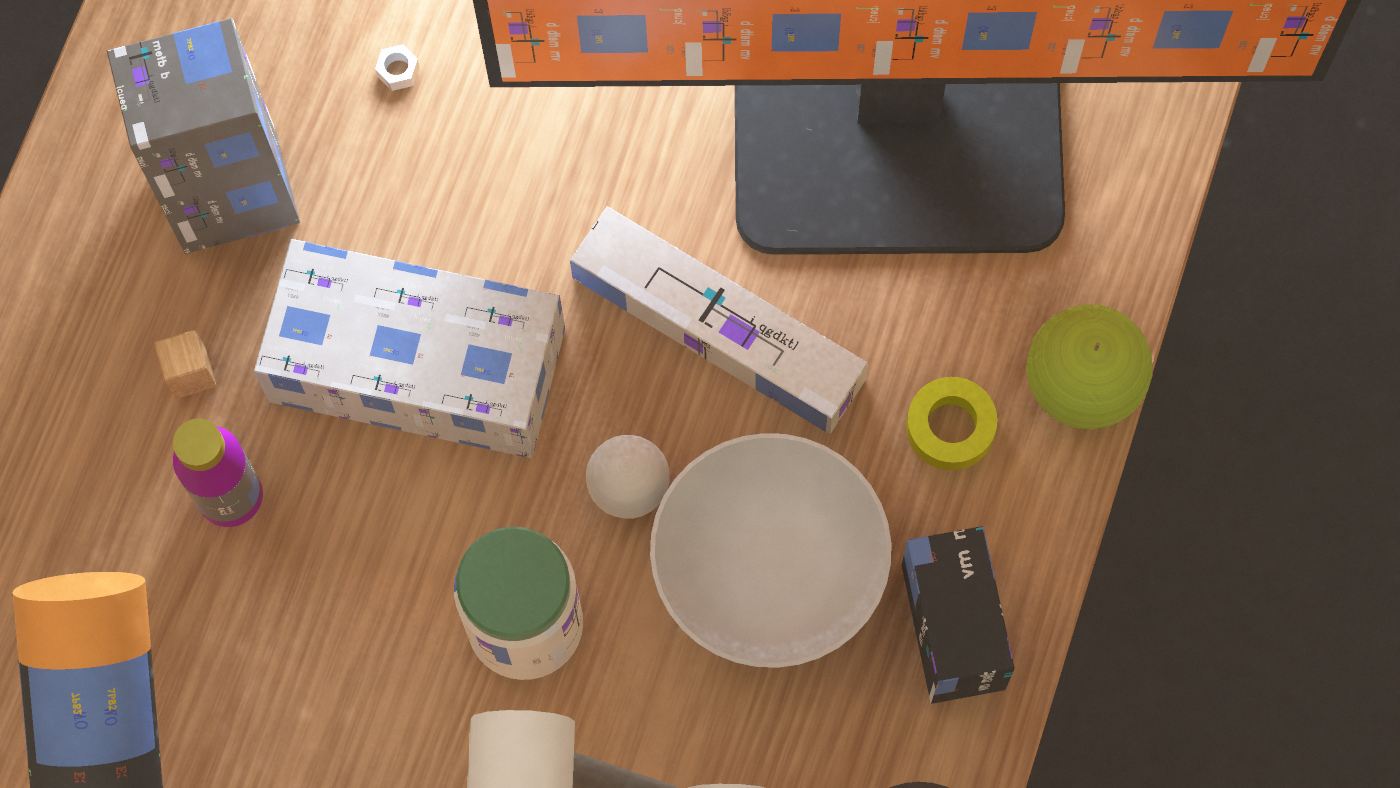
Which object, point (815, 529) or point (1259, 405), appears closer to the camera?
point (815, 529)

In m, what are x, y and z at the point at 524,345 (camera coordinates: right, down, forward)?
(-0.112, -0.031, 1.926)

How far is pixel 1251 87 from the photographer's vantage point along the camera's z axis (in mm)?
2951

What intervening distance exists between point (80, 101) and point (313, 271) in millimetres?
238

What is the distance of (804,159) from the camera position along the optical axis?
6.640 feet

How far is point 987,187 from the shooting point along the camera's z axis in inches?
79.39

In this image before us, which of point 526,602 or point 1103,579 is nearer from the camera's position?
point 526,602

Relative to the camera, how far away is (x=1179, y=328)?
287.9 cm

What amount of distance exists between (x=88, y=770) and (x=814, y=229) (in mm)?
604

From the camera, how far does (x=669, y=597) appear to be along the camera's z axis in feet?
6.25

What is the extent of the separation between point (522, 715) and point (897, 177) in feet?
2.05

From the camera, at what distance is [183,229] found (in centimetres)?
197.8

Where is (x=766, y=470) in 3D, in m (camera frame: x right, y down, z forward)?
(0.043, 0.049, 1.950)

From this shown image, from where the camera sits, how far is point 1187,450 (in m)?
2.84

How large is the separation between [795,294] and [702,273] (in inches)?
2.85

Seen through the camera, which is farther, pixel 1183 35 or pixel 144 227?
pixel 144 227

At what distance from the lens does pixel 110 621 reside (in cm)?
172.8
